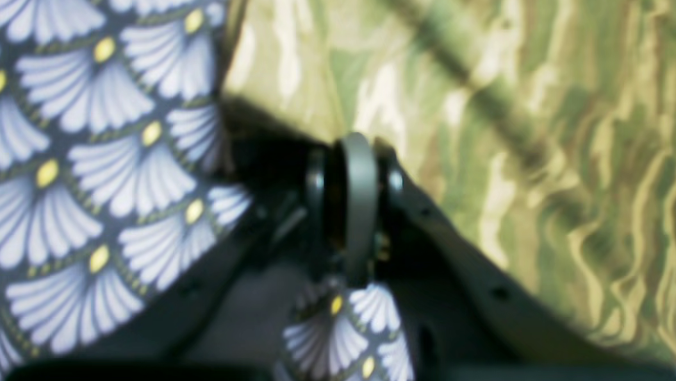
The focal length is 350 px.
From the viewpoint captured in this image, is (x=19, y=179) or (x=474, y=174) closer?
(x=19, y=179)

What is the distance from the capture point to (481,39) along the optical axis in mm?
162

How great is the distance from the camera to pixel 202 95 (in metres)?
0.119

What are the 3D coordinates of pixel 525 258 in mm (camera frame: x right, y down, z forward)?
(94, 34, 173)

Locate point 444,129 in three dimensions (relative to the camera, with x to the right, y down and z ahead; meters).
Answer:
(0.048, -0.028, 0.157)

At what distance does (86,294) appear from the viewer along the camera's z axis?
0.101 meters

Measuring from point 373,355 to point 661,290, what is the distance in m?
0.216

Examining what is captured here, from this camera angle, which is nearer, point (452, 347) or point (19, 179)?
point (452, 347)

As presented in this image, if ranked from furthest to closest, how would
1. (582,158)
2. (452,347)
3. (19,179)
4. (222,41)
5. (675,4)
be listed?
(675,4) > (582,158) > (222,41) > (19,179) > (452,347)

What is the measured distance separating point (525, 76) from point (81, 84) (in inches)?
7.88

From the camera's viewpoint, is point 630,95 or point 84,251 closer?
point 84,251

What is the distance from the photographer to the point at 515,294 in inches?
2.52

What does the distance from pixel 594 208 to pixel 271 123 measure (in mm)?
190

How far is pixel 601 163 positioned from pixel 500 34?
0.104m

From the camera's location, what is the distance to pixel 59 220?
9.9 cm

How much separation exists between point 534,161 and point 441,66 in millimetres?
70

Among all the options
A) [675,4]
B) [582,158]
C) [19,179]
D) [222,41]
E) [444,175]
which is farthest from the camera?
[675,4]

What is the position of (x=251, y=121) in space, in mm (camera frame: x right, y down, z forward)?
(-28, -23, 114)

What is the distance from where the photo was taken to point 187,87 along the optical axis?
4.61 inches

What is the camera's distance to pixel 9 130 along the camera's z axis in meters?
0.096

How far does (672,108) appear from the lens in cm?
25.6

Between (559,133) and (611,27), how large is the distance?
0.107 m

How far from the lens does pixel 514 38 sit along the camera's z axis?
186mm
